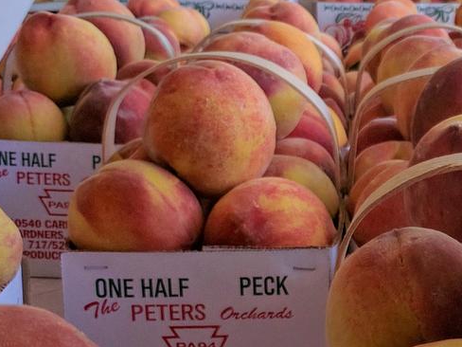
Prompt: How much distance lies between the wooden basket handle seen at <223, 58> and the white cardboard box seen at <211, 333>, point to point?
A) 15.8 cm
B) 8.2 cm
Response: A

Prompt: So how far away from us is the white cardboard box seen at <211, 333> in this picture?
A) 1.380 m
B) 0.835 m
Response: B

